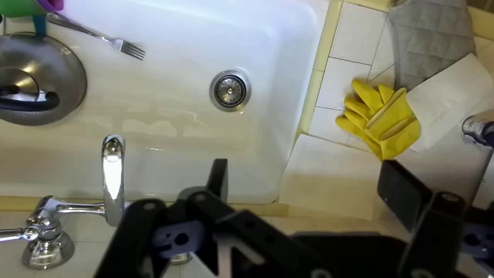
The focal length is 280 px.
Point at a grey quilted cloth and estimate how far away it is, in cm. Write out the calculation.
Pixel: (432, 35)
Edge pixels: (394, 46), (473, 39)
Apparent span = √((473 - 394)² + (46 - 39)²) = 79 px
Actual span ≈ 15.6 cm
Distance from the camera = focal length · actual span / apparent span = 280 · 15.6 / 79 = 55.3 cm
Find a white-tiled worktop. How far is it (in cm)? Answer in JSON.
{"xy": [357, 35], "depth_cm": 54.9}
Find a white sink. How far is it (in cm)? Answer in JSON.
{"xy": [162, 88], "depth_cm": 71.4}
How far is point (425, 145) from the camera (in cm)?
58.7
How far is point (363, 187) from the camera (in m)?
0.691
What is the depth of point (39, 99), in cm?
53.7
